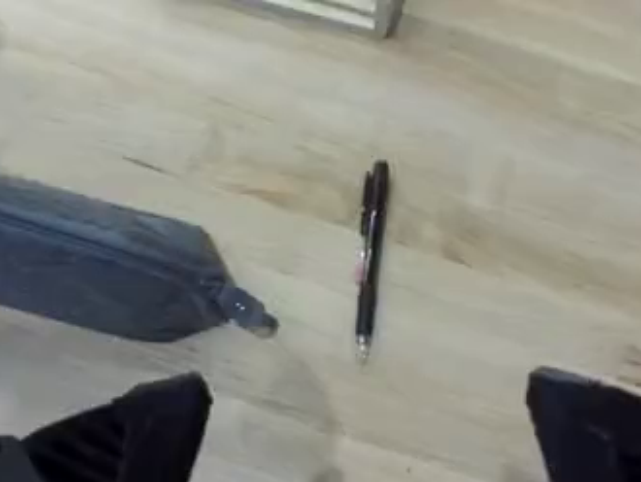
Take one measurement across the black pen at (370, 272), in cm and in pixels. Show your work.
Physical size ≈ 13.9 cm
Edges: (365, 360), (378, 162)
Size in pixels = √((378 − 365)² + (360 − 162)²) = 198 px
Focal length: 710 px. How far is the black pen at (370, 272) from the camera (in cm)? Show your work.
Depth = focal length × physical size / size in pixels = 710 × 13.9 / 198 = 49.8 cm
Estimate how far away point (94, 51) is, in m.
0.516
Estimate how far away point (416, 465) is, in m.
0.450
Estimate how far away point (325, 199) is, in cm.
49.5
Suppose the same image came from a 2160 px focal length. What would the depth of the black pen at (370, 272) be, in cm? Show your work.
Depth = focal length × physical size / size in pixels = 2160 × 13.9 / 198 = 151.6 cm
